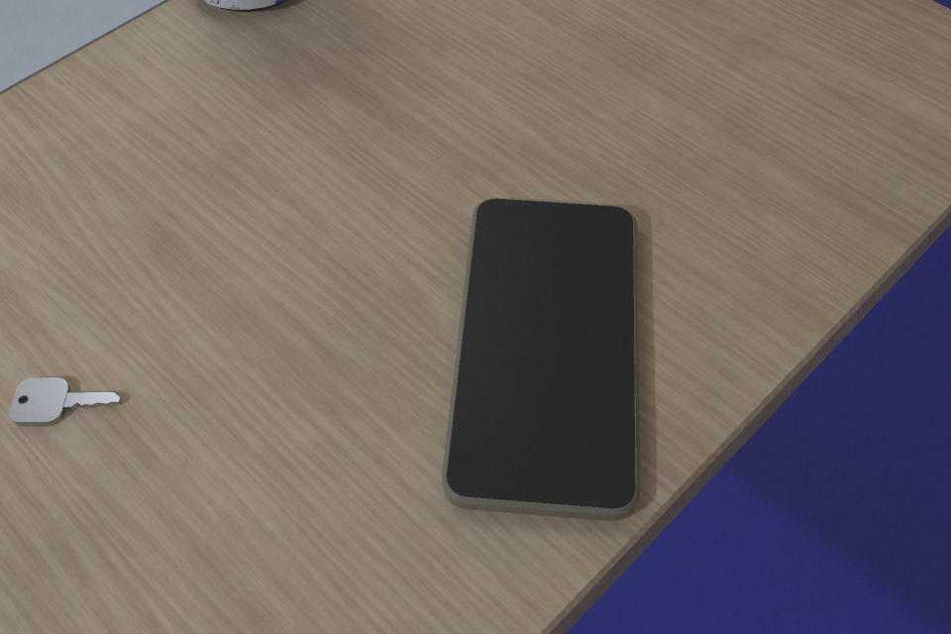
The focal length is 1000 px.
1. For point 925,432 and point 606,240, which is farther from the camera?
point 925,432
2. does the key seen at 52,401 sit further than 0.85 metres away from the lens
Write 1 for yes and 0 for no.
0
3. Distance, the key seen at 52,401 to the phone seen at 547,364? Report lengths in m. Digits only.
0.201
4. Compute the depth of the phone seen at 547,364 in camera coordinates. Report lengths in m. Digits only.
0.410
